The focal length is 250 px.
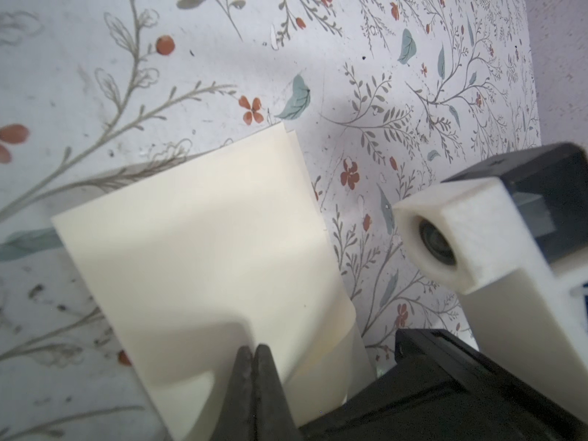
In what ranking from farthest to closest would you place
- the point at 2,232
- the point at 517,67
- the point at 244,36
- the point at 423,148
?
1. the point at 517,67
2. the point at 423,148
3. the point at 244,36
4. the point at 2,232

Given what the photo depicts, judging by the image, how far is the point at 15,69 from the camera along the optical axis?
5.4cm

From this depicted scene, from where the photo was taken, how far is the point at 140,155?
0.074 metres

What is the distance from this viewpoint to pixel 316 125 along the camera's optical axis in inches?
5.16

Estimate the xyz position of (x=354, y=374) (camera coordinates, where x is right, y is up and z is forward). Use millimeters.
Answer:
(31, -78, 141)

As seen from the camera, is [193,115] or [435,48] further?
[435,48]

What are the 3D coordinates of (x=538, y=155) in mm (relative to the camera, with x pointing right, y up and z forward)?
(70, 18, 85)

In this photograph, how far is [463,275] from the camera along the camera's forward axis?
9.1 cm

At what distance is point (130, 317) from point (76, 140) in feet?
0.172

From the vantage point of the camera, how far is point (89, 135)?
0.213ft

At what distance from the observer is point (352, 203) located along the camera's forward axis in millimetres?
148

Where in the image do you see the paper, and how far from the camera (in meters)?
(196, 236), 0.084 meters

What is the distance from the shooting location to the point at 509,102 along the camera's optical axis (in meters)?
0.384

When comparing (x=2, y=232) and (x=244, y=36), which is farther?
(x=244, y=36)

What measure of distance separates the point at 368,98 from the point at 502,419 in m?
0.151

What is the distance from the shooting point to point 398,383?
11.3 centimetres

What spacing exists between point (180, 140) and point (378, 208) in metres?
0.125

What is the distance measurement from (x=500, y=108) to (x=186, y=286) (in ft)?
1.394
